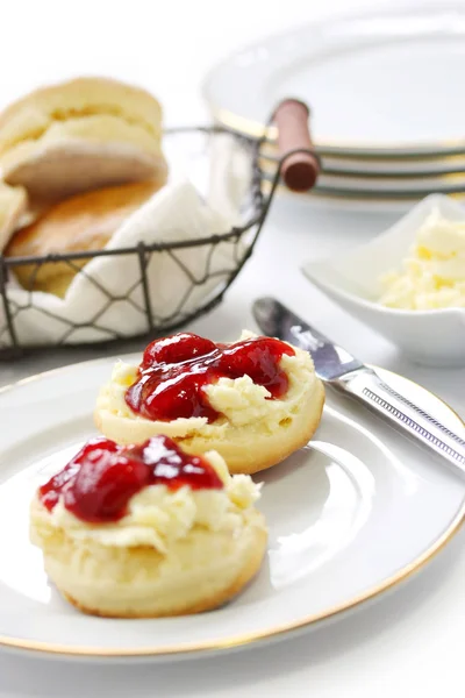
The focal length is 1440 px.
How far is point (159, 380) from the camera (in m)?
0.475
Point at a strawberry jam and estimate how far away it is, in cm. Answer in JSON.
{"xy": [122, 476], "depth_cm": 40.2}
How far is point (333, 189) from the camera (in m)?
0.705
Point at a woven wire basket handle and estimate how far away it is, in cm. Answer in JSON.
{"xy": [295, 145], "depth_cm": 58.8}
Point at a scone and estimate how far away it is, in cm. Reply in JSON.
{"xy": [147, 529], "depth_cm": 39.6}
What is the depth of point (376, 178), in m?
0.690
